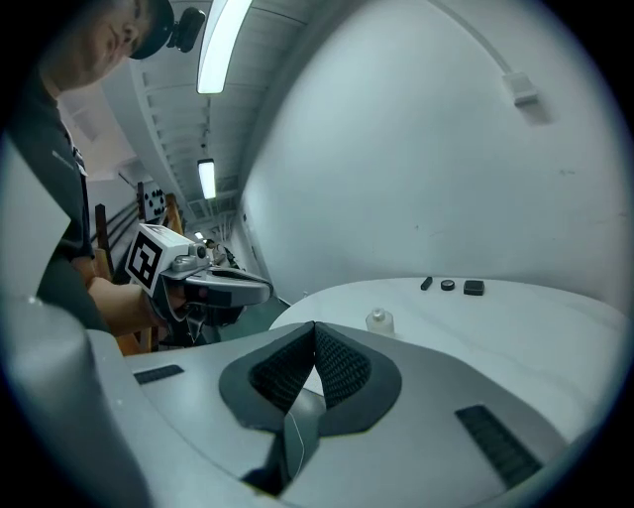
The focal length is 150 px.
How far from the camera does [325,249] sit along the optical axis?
3.544 feet

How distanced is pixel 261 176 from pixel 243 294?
1837mm

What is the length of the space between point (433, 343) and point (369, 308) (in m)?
0.26

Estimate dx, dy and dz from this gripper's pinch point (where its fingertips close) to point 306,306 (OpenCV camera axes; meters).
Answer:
(-0.045, 0.191, 0.552)

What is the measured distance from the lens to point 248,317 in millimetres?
2256

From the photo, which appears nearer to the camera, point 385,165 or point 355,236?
point 385,165

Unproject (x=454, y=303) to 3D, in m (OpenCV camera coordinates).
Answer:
(0.417, 0.155, 0.351)

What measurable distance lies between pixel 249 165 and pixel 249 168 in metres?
0.04

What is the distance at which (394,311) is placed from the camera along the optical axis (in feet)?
1.44

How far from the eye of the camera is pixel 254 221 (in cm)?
238.4

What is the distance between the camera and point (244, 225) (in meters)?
3.09

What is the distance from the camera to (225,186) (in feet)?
8.35

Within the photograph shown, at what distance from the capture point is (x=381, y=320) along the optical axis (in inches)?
12.61

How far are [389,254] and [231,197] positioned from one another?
3490mm

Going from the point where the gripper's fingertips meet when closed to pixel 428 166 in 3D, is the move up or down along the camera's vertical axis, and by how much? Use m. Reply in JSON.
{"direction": "up", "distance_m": 0.367}

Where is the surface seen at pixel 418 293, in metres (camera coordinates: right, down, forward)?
(0.367, 0.148, 0.477)

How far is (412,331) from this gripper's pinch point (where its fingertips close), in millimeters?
375

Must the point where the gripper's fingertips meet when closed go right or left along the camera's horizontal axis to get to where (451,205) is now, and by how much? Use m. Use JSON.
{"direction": "right", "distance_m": 0.476}

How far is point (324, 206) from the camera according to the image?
943 mm

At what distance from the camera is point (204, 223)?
3.54 m

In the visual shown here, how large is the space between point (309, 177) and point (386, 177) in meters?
0.56

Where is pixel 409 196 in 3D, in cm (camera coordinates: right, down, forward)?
(36.8, -22.3, 52.5)

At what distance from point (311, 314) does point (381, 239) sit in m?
0.47

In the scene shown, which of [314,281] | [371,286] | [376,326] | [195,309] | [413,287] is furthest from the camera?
[314,281]

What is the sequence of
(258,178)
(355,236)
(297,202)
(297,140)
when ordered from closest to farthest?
(355,236) < (297,140) < (297,202) < (258,178)

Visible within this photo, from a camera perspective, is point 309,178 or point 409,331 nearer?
point 409,331

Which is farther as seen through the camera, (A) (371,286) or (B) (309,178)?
(B) (309,178)
